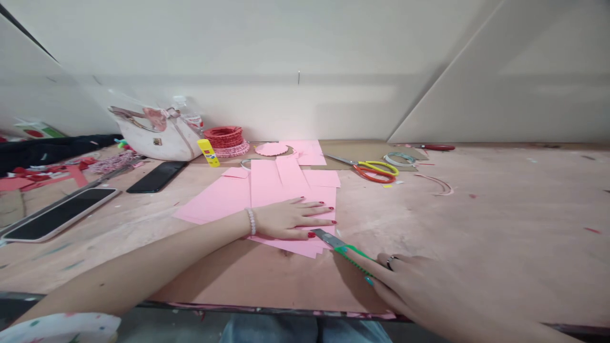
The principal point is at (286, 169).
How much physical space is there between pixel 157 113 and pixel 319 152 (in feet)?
1.75

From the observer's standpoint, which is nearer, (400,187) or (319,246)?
(319,246)

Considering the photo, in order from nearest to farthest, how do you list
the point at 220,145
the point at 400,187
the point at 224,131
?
the point at 400,187 < the point at 220,145 < the point at 224,131

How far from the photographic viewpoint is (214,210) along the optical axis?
323mm

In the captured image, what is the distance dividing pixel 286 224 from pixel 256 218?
0.182 feet

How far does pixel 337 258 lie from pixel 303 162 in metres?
0.33

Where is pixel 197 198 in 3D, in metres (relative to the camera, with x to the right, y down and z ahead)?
(-0.211, 0.091, 0.356)

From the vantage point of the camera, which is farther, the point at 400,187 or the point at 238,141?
the point at 238,141

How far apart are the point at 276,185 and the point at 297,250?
0.20m

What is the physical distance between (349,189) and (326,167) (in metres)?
0.11

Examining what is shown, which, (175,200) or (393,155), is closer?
(175,200)

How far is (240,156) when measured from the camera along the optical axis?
536 mm

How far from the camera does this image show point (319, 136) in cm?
61.8

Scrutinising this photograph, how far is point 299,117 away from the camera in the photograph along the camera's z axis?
58.7 cm

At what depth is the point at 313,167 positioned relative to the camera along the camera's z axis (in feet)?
1.52

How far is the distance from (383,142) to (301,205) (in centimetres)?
53.3

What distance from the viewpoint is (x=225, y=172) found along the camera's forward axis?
0.45 m

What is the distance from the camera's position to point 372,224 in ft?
0.95

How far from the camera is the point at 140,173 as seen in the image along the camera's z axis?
44.9 cm

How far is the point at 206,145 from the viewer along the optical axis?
42.0 centimetres

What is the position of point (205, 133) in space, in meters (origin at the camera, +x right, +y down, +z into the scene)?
(-0.272, -0.163, 0.504)

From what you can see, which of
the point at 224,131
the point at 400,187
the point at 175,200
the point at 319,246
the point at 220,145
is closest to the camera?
the point at 319,246

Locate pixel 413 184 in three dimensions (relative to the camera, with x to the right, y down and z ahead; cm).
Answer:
(33.9, 5.3, 40.0)
